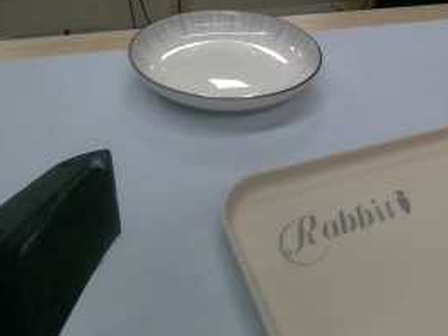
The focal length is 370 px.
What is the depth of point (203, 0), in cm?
149.5
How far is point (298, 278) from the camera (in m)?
0.208
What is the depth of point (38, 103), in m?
0.318
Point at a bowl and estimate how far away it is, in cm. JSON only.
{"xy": [227, 60], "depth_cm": 38.7}
